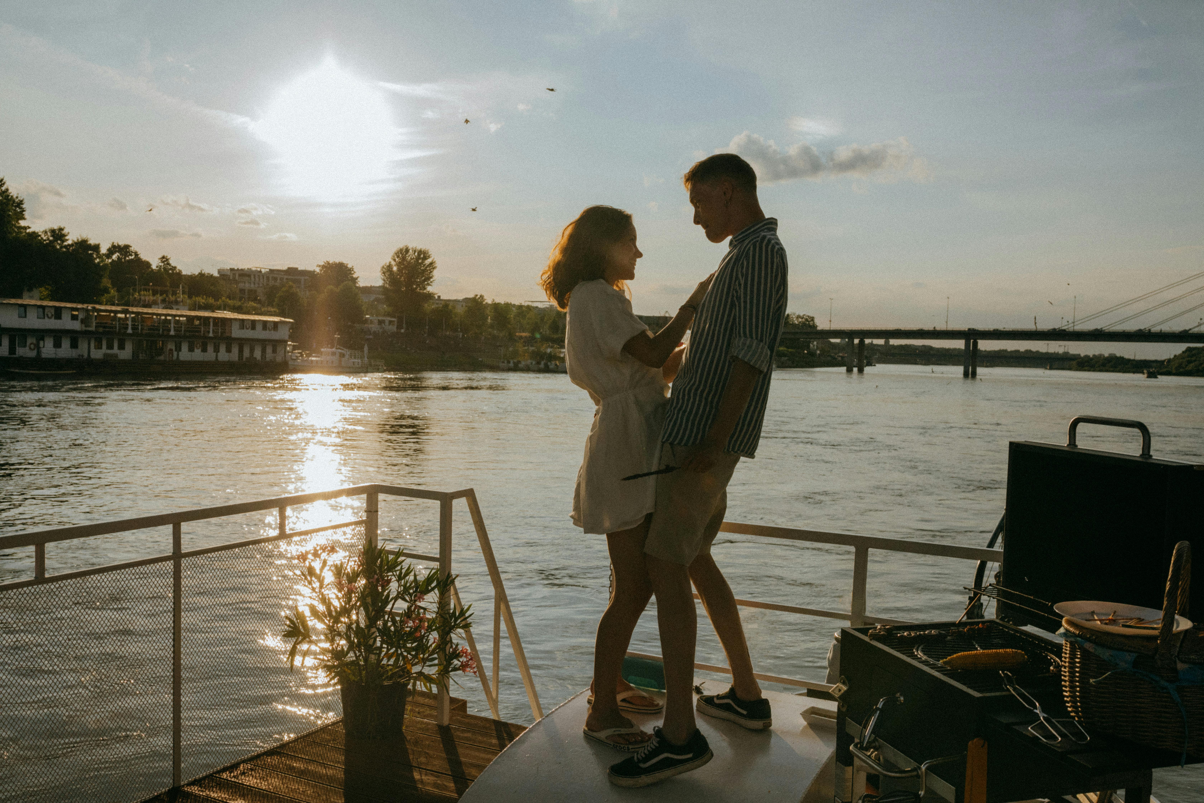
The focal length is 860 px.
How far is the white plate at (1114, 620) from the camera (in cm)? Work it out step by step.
Edges: (1053, 606), (1190, 627)
Real span ≈ 23.1 cm
Apparent span = √((1190 - 1053)² + (627 - 606)²) = 139 px
Distance = focal length · real span / apparent span = 860 · 23.1 / 139 = 142.9 cm
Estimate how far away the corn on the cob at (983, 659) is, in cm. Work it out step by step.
Edges: (940, 661), (1027, 658)
Real span ≈ 15.4 cm
Apparent span = √((1027 - 940)² + (661 - 658)²) = 87 px
Distance = focal length · real span / apparent span = 860 · 15.4 / 87 = 152.2 cm
